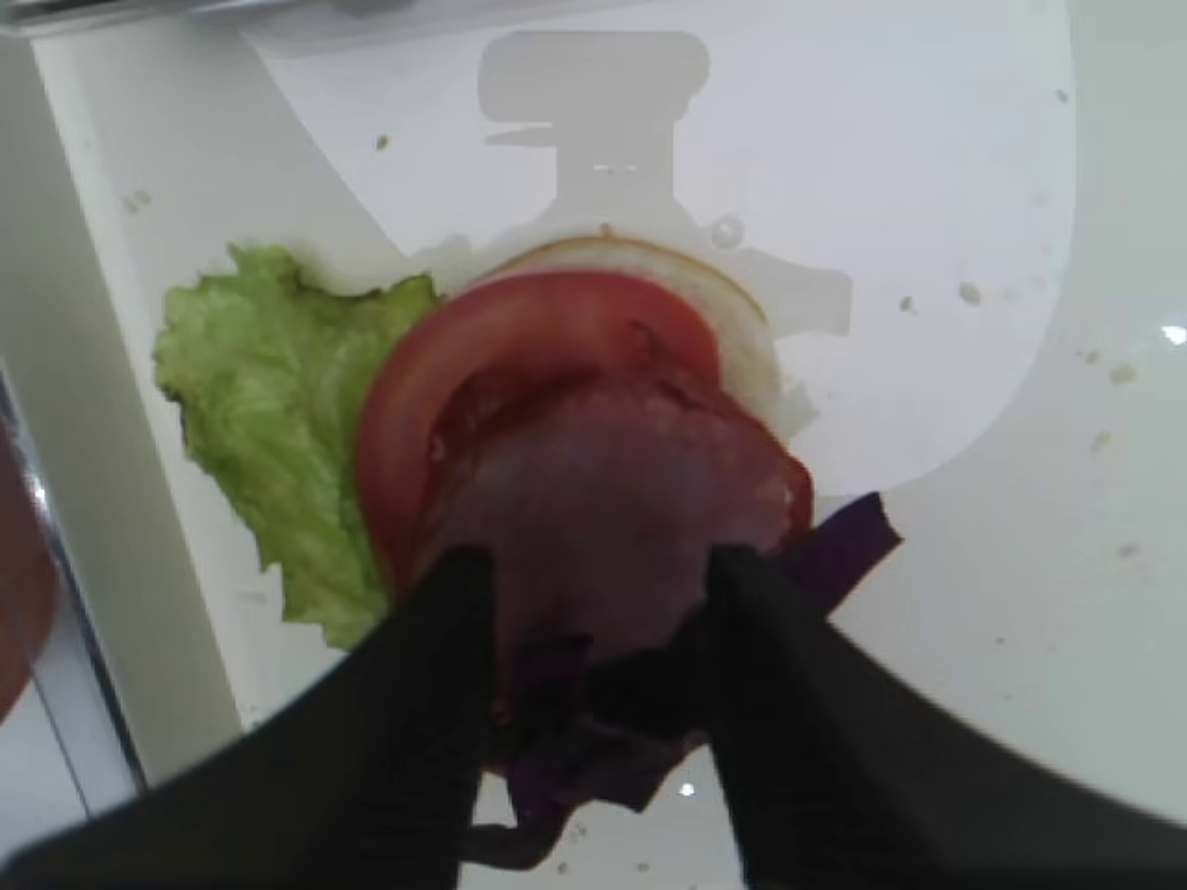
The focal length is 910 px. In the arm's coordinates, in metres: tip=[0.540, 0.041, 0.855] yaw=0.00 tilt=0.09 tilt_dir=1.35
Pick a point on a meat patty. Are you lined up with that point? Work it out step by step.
Meat patty: pixel (633, 490)
Spot straight below the gripper: (599, 550)
Offset right in the picture: about 0.005 m
Offset up in the picture: about 0.009 m
Picture right, in the arm's axes = (cos(yaw), sin(yaw)) = (cos(0.00), sin(0.00)) = (1.000, 0.000)
Picture up, in the arm's axes = (-sin(yaw), cos(yaw)) = (0.000, 1.000)
Move = offset right * picture right + offset up * picture up = 0.005 * (1.000, 0.000) + 0.009 * (0.000, 1.000) = (0.005, 0.009) m
Goal = tip + move = (0.540, 0.041) + (0.005, 0.009) = (0.545, 0.050) m
Distance to move = sqrt(0.005^2 + 0.009^2) = 0.010 m
Lined up (within 0.02 m)? 0.010 < 0.02, so yes
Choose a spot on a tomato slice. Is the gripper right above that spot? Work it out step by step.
Tomato slice: pixel (446, 371)
Spot straight below the gripper: (599, 550)
Offset right in the picture: about -0.023 m
Offset up in the picture: about 0.026 m
Picture right, in the arm's axes = (cos(yaw), sin(yaw)) = (cos(0.00), sin(0.00)) = (1.000, 0.000)
Picture up, in the arm's axes = (-sin(yaw), cos(yaw)) = (0.000, 1.000)
Move = offset right * picture right + offset up * picture up = -0.023 * (1.000, 0.000) + 0.026 * (0.000, 1.000) = (-0.023, 0.026) m
Goal = tip + move = (0.540, 0.041) + (-0.023, 0.026) = (0.517, 0.067) m
Distance to move = sqrt((-0.023)^2 + 0.026^2) = 0.035 m
Lined up (within 0.02 m)? 0.035 >= 0.02, so no
